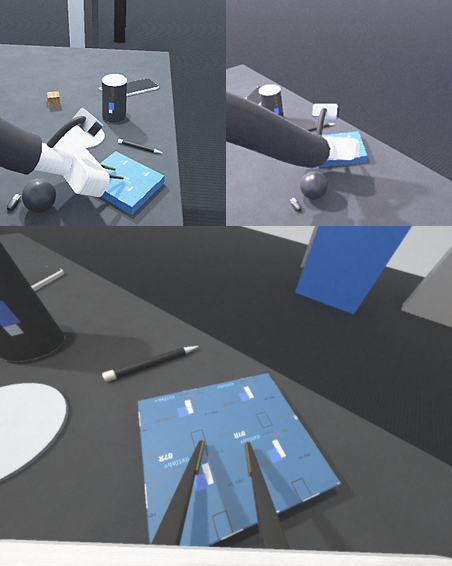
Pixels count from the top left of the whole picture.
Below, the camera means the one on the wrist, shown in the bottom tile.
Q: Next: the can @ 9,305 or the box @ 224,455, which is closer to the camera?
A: The box
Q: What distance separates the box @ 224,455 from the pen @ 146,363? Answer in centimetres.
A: 14.5 centimetres
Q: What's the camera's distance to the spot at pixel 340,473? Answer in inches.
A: 6.6 inches
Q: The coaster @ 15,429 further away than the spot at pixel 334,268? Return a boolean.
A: False
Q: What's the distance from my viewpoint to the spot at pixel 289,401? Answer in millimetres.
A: 212 millimetres
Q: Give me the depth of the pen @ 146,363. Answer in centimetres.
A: 21.6 centimetres
